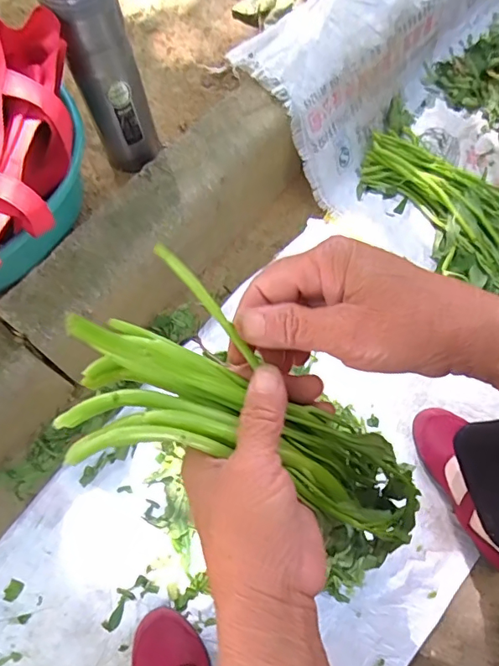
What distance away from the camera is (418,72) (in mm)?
902

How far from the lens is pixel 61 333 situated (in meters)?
0.595

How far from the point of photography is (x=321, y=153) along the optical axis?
0.779 metres

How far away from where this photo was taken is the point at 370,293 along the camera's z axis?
225mm

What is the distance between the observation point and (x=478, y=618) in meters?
0.606

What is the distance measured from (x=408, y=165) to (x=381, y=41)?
0.581 ft

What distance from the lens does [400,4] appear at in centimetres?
79.3

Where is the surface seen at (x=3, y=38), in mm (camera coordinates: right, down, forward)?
(-225, -266, 493)

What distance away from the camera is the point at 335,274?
23.7 cm

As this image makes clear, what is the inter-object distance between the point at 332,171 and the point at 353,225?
88 millimetres

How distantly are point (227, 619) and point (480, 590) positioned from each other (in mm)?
572

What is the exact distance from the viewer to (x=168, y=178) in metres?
0.665

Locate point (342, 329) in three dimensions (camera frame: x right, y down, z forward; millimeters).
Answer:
(43, 0, 228)

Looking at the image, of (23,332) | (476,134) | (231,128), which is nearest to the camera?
(23,332)

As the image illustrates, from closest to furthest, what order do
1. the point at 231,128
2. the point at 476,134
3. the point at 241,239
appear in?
the point at 231,128 < the point at 241,239 < the point at 476,134

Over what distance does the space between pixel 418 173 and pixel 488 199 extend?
0.390ft

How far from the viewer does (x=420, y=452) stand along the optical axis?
0.661 metres

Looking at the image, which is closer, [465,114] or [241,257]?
[241,257]

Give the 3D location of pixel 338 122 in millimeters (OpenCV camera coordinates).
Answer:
(136, -312, 789)

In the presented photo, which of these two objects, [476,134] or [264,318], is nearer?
[264,318]

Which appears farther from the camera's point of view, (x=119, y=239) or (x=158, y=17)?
(x=158, y=17)

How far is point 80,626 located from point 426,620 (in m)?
0.445

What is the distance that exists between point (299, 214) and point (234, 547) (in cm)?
68.7
